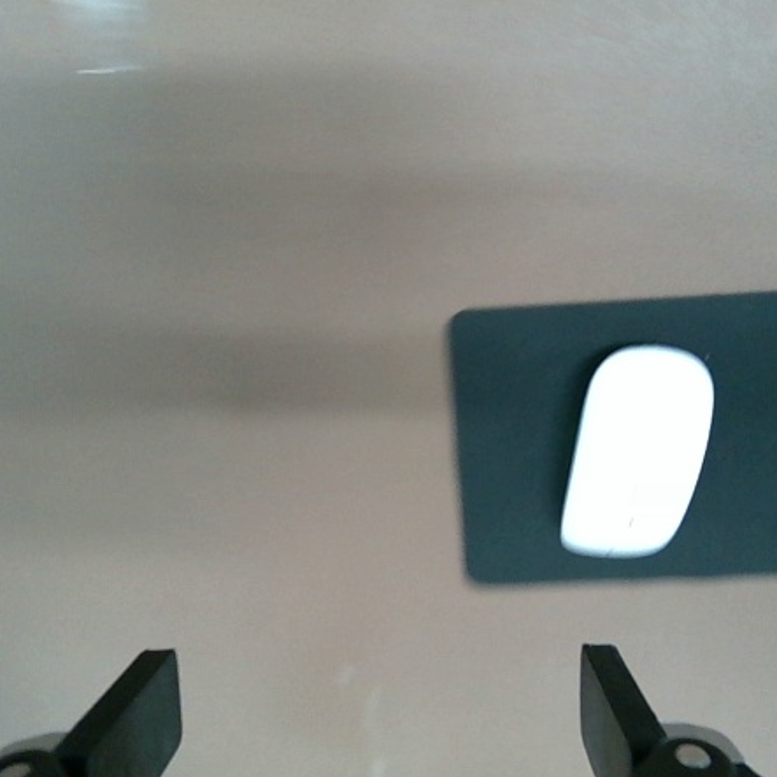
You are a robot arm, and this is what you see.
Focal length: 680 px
Question: What forward advance puts the fingertips level with the white oval mouse?
(a) 0.137 m (b) 0.602 m (c) 0.065 m (d) 0.287 m
Answer: a

Question: Up or down, and how much, to bring the fingers in line with the white oval mouse in the wrist camera picture?
(a) up by 0.050 m (b) down by 0.050 m
Answer: a

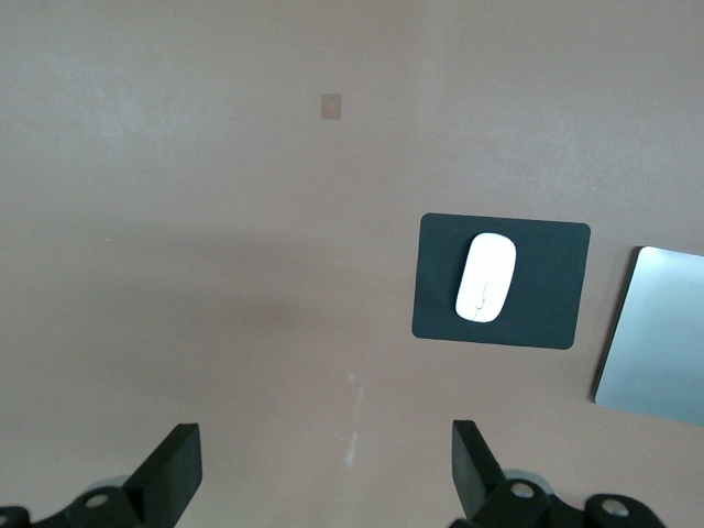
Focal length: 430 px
Question: What forward advance puts the fingertips level with the mouse?
(a) 0.353 m (b) 0.096 m (c) 0.050 m (d) 0.184 m
Answer: a

Question: Up or down, and how much, to bring the fingers in line with the mouse in the wrist camera picture?
(a) up by 0.037 m (b) down by 0.037 m
Answer: a

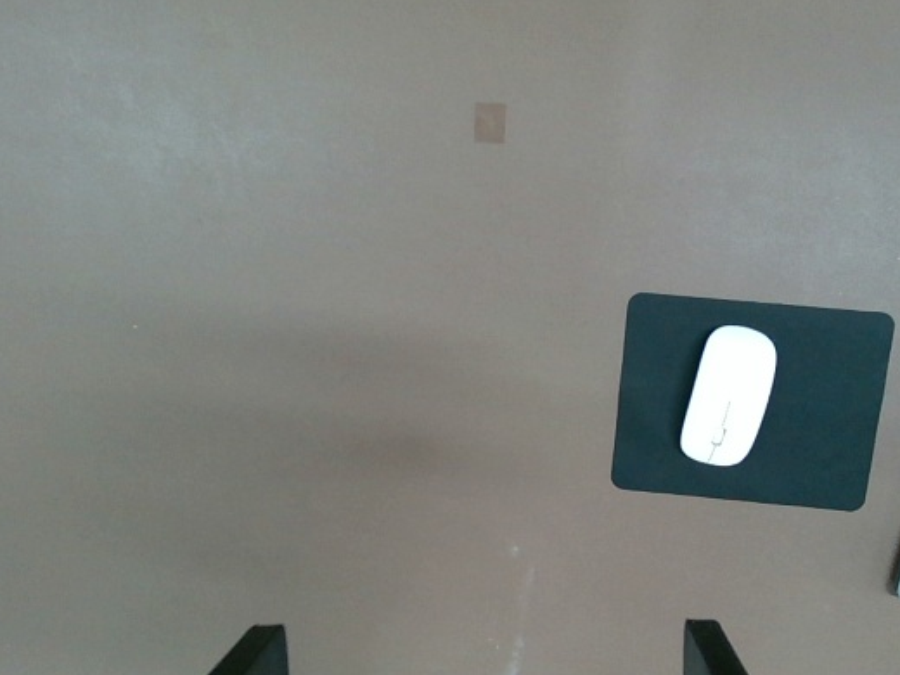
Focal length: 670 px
Question: What forward advance puts the fingertips level with the mouse?
(a) 0.224 m (b) 0.354 m (c) 0.558 m (d) 0.879 m
Answer: b

Question: Up or down, and how much, to bring the fingers in line with the mouse in the wrist camera picture?
(a) down by 0.037 m (b) up by 0.037 m
Answer: b

